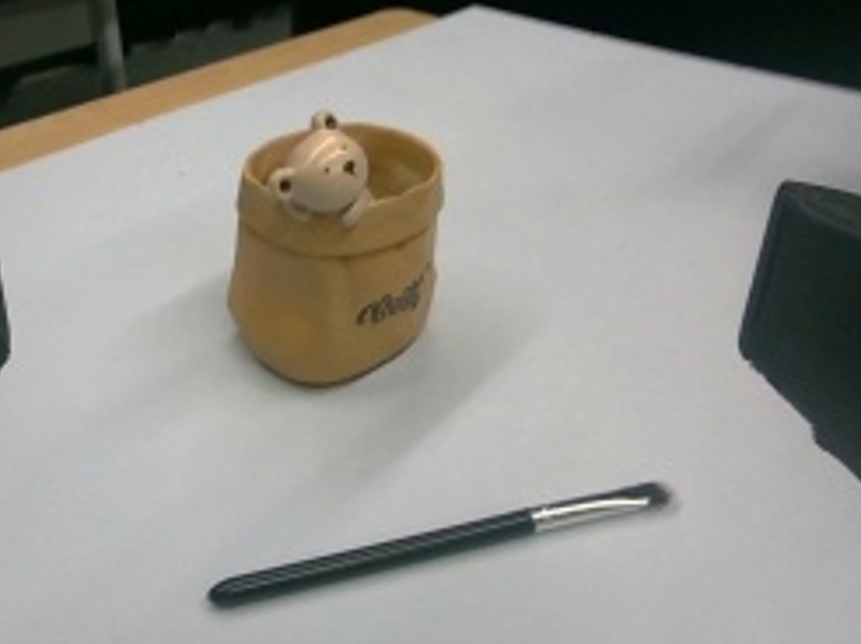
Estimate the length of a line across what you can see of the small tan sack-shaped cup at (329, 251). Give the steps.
True span ≈ 7.5 cm
Opposite edges: (236, 241), (431, 262)
Apparent span = √((431 − 236)² + (262 − 241)²) = 196 px
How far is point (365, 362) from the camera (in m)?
0.293
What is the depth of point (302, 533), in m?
0.239
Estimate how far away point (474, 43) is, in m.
0.658
